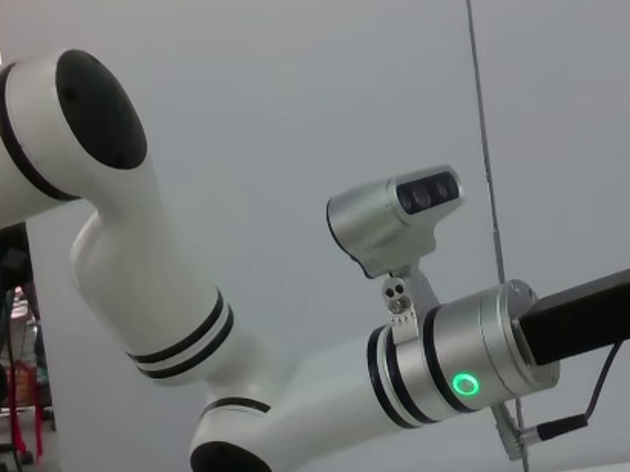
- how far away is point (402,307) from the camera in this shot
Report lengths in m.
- Roughly 0.494 m.
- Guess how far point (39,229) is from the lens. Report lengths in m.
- Roughly 0.819 m.
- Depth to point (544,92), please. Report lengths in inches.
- Roughly 30.7 in.
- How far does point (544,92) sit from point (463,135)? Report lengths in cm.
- Roughly 7.8 cm.
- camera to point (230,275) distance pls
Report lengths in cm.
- Roughly 81.5 cm.
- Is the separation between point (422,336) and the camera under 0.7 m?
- Yes.
